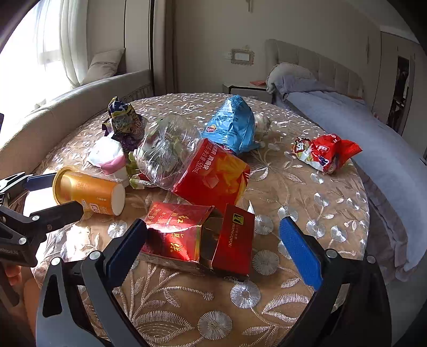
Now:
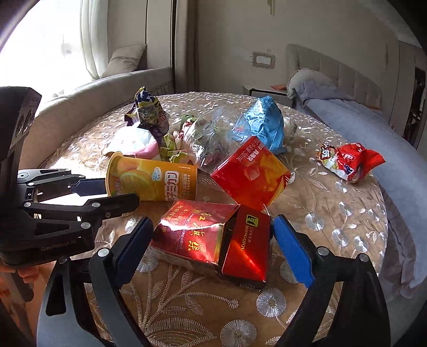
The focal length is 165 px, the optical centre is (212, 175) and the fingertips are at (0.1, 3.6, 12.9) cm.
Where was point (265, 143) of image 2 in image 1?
[235, 141]
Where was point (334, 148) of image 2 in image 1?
[309, 140]
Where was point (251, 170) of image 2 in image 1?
[210, 178]
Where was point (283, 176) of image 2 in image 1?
[242, 175]
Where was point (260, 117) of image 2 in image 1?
[230, 117]
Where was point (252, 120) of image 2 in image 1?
[222, 120]
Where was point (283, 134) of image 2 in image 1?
[253, 131]
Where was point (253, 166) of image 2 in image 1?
[211, 174]
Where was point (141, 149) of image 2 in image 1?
[108, 161]
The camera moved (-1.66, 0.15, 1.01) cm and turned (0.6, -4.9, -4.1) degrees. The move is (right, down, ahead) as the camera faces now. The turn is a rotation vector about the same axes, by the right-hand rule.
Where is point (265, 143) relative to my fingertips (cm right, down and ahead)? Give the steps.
Same point in image 1: (235, 141)
Lens distortion: too large to triangulate
Depth ≈ 20.7 cm
Right of the camera ≈ 6.9 cm
Down from the camera ≈ -4.2 cm
Offset = (right, down, depth) - fingertips = (6.9, -4.2, 20.7) - (0.1, 3.6, 12.9) = (6.8, -7.8, 7.8) cm
Between the fingers? no
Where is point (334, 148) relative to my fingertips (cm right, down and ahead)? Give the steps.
Same point in image 1: (309, 140)
Lens distortion: too large to triangulate
Depth ≈ 22.6 cm
Right of the camera ≈ 21.1 cm
Down from the camera ≈ -4.7 cm
Offset = (right, down, depth) - fingertips = (21.1, -4.7, 22.6) - (0.1, 3.6, 12.9) = (21.0, -8.3, 9.7) cm
Between the fingers? no
